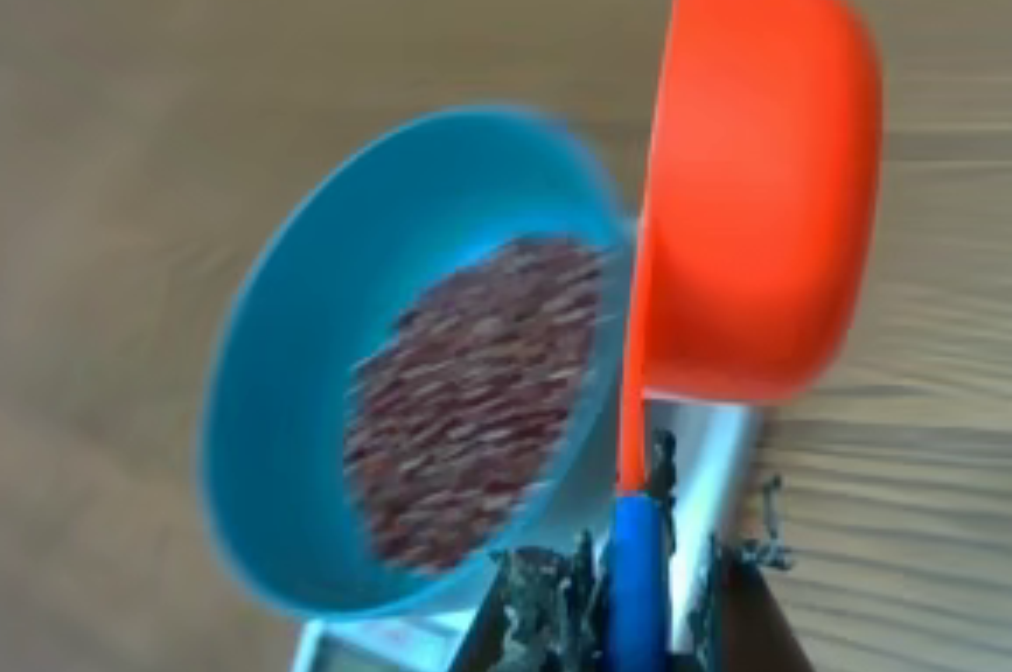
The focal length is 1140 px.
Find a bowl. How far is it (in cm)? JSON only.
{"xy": [481, 173], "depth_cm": 41.0}
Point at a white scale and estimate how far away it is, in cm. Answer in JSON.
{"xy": [372, 663], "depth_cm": 40.7}
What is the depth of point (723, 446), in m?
0.375
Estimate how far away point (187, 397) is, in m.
0.560
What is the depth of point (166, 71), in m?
0.725
